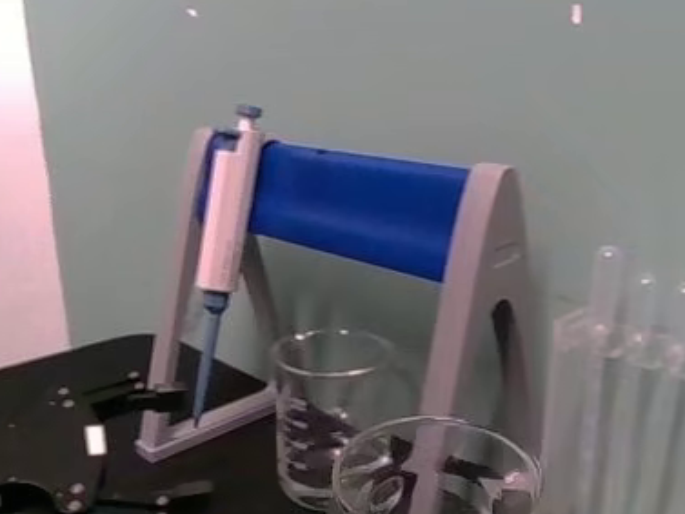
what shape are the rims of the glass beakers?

they're round.

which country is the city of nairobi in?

it's in kenya

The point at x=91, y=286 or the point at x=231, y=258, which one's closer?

point at x=231, y=258

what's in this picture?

a pipette hangs on a grey and blue stand on a black surface, with two glass beakers in front, clear tubes in a rack on the right and part of a black gripper at the lower left.

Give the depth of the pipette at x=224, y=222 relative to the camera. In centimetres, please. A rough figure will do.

53

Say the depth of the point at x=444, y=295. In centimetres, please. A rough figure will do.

41

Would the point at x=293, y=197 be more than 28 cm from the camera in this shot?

yes

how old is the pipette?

can't tell from the photo

